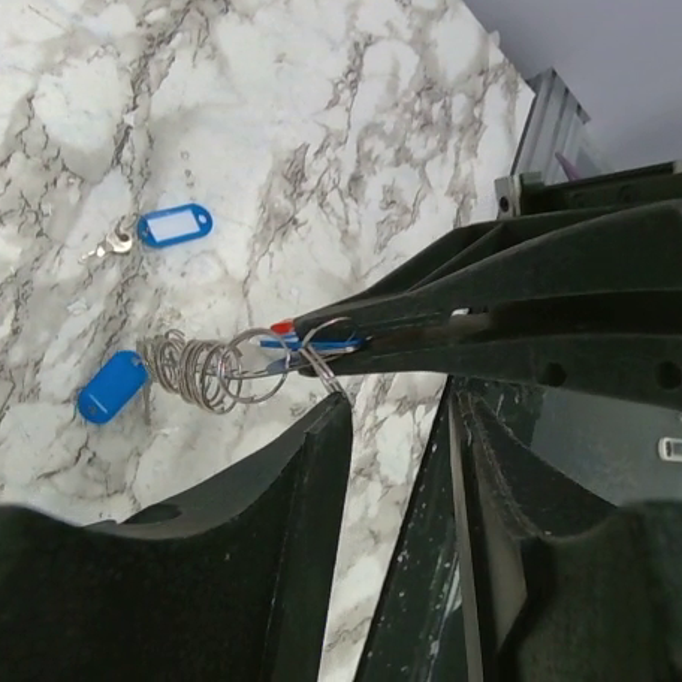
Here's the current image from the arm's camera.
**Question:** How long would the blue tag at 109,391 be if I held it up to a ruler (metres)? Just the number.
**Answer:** 0.041

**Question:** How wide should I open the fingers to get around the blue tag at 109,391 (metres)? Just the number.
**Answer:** 0.022

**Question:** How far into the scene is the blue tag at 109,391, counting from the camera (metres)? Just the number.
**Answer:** 0.314

